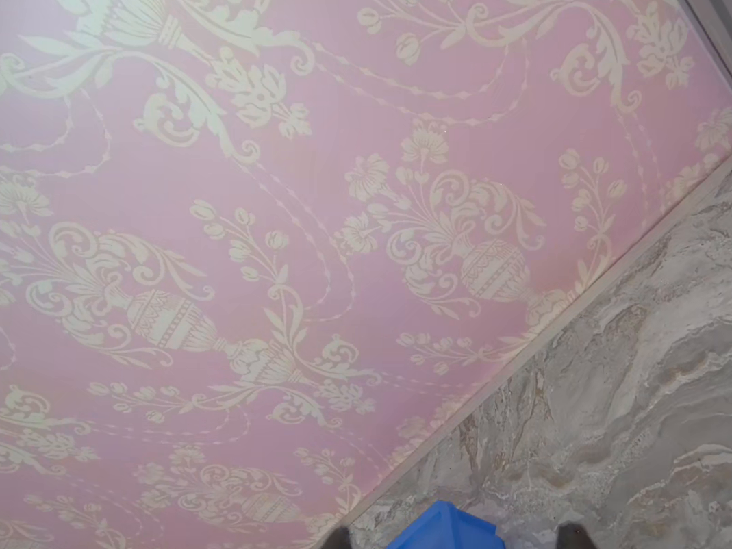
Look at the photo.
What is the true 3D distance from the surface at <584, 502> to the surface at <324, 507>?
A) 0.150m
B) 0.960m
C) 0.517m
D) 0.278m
C
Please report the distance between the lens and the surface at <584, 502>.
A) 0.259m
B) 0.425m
B
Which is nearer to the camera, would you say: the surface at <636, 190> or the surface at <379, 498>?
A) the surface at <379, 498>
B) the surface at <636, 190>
B
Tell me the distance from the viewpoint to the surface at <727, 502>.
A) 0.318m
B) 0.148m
A
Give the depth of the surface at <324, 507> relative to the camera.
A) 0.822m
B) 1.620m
A
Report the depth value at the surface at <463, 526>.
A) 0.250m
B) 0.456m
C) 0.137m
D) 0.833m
B
